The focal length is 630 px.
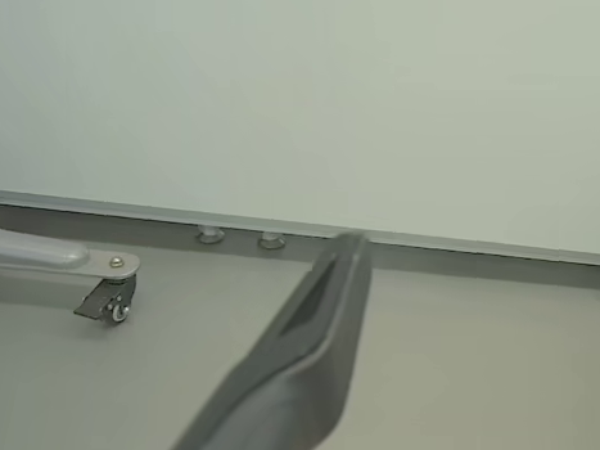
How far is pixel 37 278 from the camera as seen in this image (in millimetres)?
855

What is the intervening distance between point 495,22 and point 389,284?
15.62 inches

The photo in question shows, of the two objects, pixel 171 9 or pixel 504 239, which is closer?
pixel 171 9

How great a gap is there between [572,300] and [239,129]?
53.2 centimetres

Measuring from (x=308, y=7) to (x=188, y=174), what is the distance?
0.277 metres

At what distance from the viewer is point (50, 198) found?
937 mm

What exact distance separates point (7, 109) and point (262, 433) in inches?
34.76

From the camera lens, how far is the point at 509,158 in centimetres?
80.5

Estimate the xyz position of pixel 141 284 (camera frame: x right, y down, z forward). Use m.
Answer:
(-0.199, 0.078, 0.914)

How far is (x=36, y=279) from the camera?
85.6cm

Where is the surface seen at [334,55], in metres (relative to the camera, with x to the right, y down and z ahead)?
(0.043, -0.202, 0.770)

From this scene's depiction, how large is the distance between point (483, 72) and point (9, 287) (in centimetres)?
63.0

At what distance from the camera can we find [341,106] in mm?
804

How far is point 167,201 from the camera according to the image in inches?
36.05

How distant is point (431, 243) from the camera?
0.892 m

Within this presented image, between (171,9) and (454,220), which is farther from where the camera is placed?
(454,220)

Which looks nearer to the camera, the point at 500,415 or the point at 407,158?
the point at 500,415

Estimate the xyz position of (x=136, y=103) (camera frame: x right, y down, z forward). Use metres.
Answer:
(-0.190, -0.148, 0.843)

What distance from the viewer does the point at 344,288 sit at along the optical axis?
0.094 meters

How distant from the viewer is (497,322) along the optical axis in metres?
0.852
